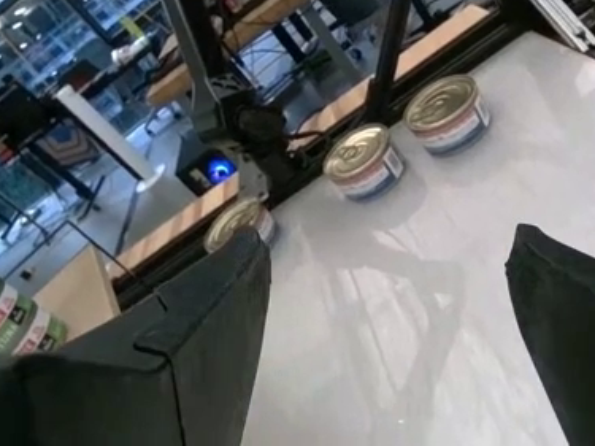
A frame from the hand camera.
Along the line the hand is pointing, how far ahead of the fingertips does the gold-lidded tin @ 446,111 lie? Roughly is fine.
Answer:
0.42 meters
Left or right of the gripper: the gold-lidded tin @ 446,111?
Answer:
right
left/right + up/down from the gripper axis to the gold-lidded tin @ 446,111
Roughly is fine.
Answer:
right 0.10 meters; down 0.07 meters
